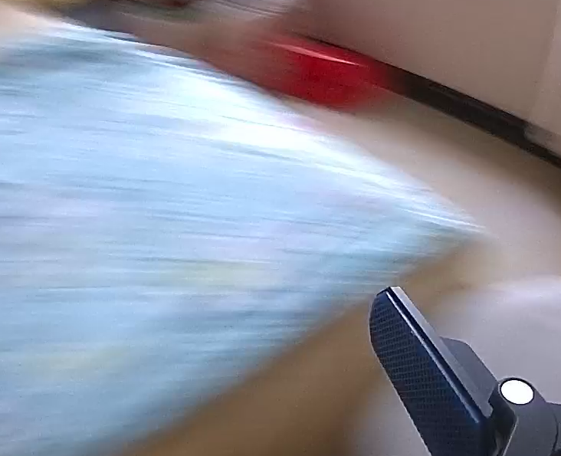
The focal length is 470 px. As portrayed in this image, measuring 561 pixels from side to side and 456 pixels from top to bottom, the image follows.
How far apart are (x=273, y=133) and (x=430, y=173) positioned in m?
0.93

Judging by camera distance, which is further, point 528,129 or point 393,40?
point 393,40

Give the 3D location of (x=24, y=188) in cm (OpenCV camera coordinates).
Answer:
(-20.2, -2.7, 33.5)

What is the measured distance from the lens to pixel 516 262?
1015 millimetres

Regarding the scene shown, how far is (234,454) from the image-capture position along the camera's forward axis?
0.24 meters

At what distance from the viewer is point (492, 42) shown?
4.174ft

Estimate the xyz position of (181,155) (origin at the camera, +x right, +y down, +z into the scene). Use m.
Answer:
(-0.084, -0.062, 0.391)

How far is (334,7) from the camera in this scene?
1.55 m

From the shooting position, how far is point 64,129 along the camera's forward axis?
16.23 inches

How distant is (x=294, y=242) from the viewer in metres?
0.32

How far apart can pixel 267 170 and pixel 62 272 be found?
0.18m

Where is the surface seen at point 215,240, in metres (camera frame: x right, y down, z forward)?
(-0.044, 0.008, 0.318)

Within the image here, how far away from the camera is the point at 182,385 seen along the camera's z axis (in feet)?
0.78

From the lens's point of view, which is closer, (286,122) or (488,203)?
(286,122)

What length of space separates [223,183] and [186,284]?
10.7 centimetres

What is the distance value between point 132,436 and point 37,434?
0.05 m

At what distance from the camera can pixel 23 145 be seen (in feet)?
1.27

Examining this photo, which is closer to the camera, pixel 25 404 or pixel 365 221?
pixel 25 404

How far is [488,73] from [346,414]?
135.7cm

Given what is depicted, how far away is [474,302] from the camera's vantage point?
0.35 metres

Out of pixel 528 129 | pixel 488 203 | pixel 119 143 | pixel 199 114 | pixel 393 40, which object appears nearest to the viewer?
pixel 119 143

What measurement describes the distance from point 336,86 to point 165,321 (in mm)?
1337

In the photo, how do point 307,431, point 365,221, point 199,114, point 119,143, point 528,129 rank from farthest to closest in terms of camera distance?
point 528,129
point 199,114
point 119,143
point 365,221
point 307,431
